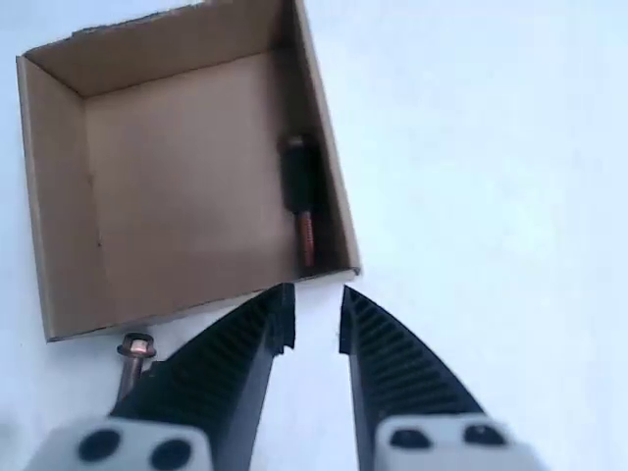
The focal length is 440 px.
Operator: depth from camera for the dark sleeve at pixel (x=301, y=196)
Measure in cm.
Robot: around 24.7 cm
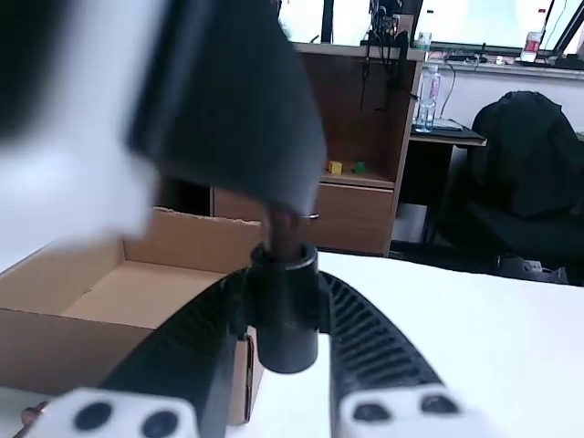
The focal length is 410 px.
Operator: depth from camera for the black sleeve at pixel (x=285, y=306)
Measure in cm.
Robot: around 12.0 cm
